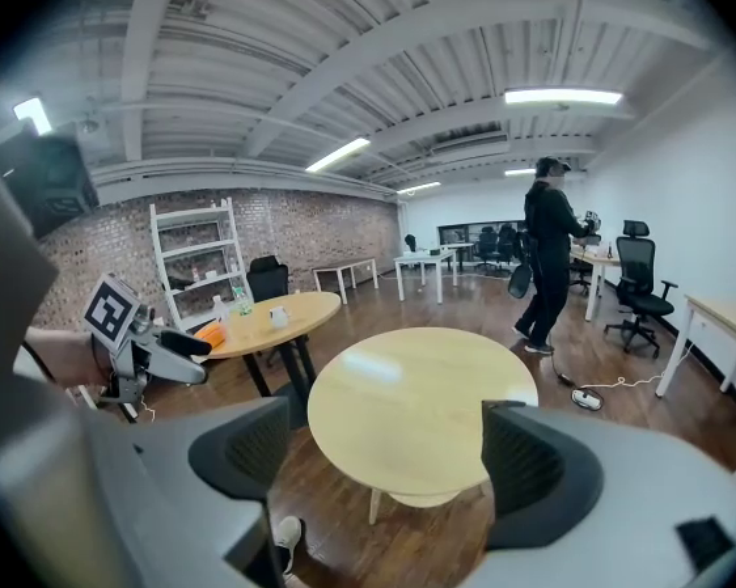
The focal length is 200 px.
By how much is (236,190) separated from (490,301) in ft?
14.87

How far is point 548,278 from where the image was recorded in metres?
1.18

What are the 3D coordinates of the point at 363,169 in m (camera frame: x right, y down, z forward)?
(-0.150, -3.132, 4.574)

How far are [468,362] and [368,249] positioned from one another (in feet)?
17.87

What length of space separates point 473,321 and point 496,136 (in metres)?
3.27

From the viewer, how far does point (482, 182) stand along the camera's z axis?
4.76 m

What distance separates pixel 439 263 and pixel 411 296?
94.4cm

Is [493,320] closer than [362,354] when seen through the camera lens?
No

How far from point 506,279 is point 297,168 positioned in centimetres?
478.1

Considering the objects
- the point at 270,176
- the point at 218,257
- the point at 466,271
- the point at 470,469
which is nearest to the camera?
the point at 470,469

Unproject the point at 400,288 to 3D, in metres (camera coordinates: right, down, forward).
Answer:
(0.567, -0.096, 3.472)

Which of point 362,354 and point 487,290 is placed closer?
point 362,354

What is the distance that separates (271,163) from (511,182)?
573.3 centimetres

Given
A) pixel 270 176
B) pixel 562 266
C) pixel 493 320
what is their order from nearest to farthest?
pixel 562 266
pixel 493 320
pixel 270 176

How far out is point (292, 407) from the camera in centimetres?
133.1

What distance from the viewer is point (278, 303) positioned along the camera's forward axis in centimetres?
148.4

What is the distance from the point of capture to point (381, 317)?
9.511 feet

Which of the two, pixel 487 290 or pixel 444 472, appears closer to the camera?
pixel 444 472

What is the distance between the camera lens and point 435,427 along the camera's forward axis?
331 millimetres

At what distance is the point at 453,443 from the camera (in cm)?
28.6

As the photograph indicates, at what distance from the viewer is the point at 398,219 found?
681.9 cm

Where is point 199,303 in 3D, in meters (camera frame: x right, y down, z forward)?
(-2.522, 0.105, 2.501)

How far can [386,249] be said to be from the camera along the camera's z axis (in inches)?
255.65
